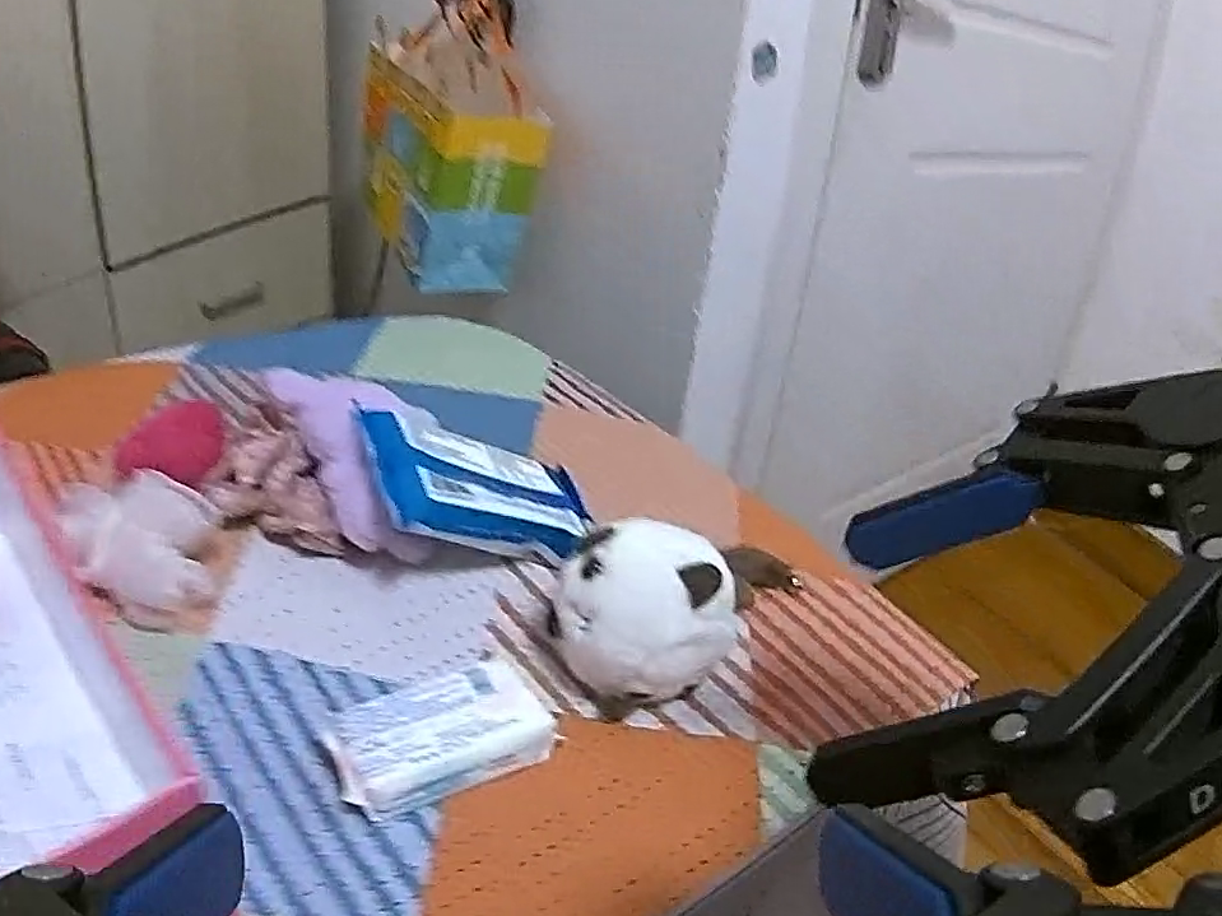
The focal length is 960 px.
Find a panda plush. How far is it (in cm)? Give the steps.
Position in the image: (646, 623)
Edge pixels: (577, 682), (711, 541)
Size in the image = √((711 − 577)² + (682 − 541)²) = 195 px
Real size ≈ 7.8 cm
Depth = focal length × real size / size in the image = 960 × 7.8 / 195 = 38.4 cm
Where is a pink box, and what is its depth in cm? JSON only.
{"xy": [49, 658], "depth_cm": 38.3}
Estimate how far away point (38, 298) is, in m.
1.008
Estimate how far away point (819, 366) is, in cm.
100.7
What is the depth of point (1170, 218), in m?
1.192
